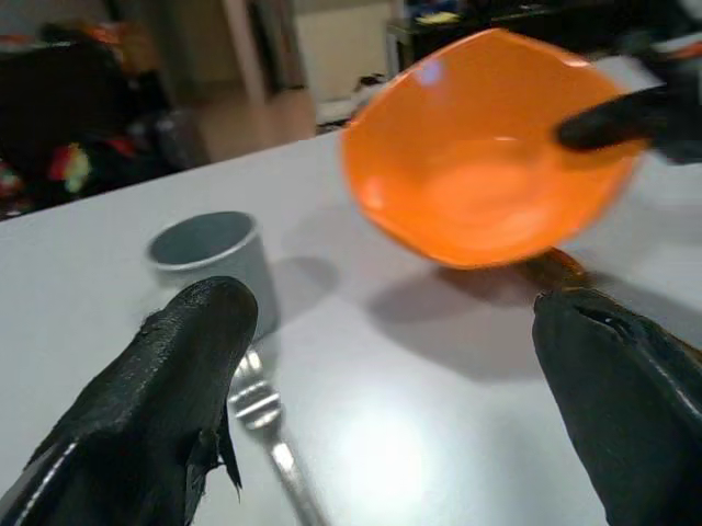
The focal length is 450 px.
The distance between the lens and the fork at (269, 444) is 10 inches.
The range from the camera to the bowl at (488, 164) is 14 inches.
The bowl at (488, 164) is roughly 7 inches across.
